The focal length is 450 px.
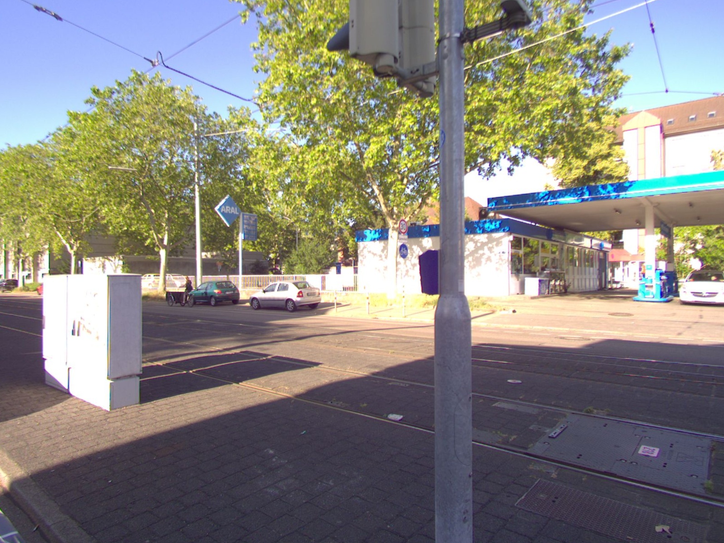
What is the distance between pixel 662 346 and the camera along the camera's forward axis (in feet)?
31.8

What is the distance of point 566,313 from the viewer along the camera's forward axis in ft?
57.3

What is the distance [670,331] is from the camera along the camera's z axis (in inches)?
511

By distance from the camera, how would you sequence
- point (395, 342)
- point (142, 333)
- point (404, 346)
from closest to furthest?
point (142, 333), point (404, 346), point (395, 342)

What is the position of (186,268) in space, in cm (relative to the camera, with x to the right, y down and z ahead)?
(-1953, -29, 4915)

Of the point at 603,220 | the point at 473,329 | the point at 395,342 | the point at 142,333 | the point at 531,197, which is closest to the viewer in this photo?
the point at 142,333

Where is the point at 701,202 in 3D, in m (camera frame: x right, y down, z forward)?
(15.83, -3.12, 22.30)

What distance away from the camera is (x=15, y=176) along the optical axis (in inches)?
1484

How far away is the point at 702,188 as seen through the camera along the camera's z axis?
60.8 ft

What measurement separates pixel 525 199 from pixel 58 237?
138ft

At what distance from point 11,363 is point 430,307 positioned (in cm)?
1545

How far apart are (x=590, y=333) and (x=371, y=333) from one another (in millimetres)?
6299

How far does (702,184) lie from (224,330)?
739 inches

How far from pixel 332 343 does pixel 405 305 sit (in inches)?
458

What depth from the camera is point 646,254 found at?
161ft

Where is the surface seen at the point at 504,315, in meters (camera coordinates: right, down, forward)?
(5.26, 1.60, 17.25)

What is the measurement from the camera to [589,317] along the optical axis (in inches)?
635

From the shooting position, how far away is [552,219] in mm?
27782

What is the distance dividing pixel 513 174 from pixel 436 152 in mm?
20616

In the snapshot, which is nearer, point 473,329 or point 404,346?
point 404,346

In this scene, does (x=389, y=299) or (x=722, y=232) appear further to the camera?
(x=722, y=232)

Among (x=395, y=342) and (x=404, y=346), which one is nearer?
(x=404, y=346)

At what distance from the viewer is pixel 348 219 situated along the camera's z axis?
206ft
